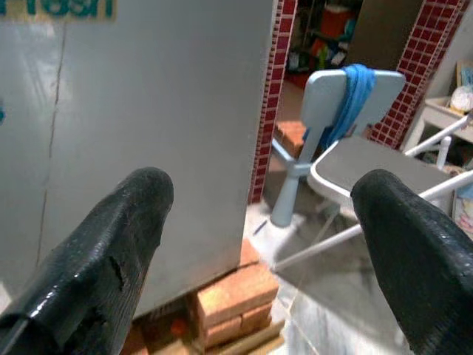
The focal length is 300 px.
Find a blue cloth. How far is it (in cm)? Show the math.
Location: (354, 97)
Endpoints: (339, 139), (362, 64)
Size in the image = sqrt((362 - 339)^2 + (139 - 64)^2) = 78 px
Real size: about 23.3 cm
Depth = focal length * real size / size in the image = 300 * 23.3 / 78 = 89.6 cm
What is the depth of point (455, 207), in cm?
78.0
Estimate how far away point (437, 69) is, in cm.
137.1
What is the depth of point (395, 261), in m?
0.078
